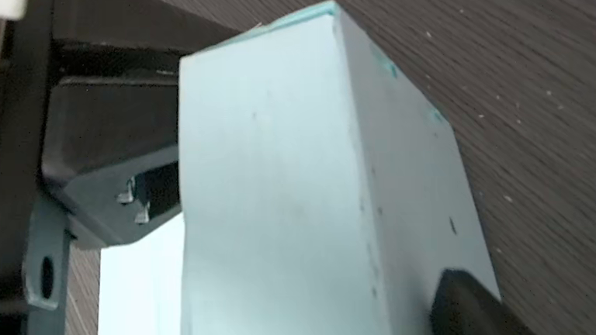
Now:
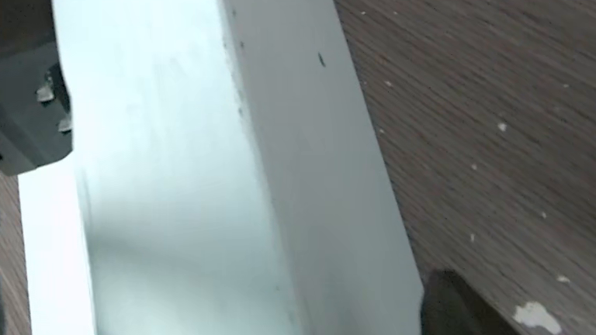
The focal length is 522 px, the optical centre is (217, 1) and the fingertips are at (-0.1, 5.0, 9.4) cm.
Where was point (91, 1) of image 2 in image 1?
[216, 128]
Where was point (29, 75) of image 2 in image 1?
[112, 183]
